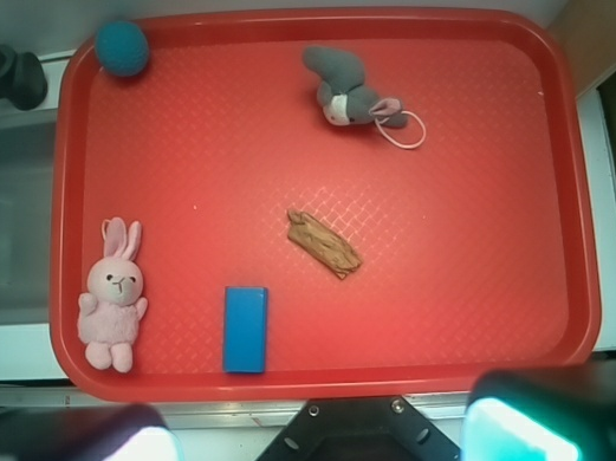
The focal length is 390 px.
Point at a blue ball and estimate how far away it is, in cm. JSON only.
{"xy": [121, 40], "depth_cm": 29.3}
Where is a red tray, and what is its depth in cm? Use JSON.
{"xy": [469, 225], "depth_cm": 31.5}
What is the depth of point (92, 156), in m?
0.315
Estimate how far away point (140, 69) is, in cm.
31.0
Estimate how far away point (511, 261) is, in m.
0.312
